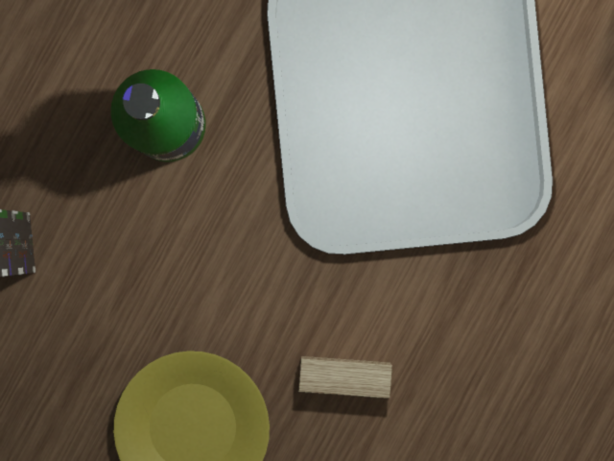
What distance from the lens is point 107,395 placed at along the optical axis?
1.81m

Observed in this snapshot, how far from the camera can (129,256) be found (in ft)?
5.96

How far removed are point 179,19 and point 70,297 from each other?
0.988 feet

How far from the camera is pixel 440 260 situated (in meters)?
1.82

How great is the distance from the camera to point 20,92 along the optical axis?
1.82 m

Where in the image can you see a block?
[345, 376]

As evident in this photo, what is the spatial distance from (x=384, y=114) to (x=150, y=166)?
24.2 cm

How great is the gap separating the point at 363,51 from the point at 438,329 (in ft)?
0.95

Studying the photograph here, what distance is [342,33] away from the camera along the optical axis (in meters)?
1.81

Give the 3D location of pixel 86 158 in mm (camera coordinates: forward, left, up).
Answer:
(1817, 223, 72)

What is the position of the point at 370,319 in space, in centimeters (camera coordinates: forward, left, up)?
(181.6, -6.4, -9.0)

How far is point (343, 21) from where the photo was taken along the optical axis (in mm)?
1814

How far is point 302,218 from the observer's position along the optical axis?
1.81 m

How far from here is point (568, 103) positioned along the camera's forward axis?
5.961ft

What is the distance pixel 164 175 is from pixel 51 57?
0.17 m
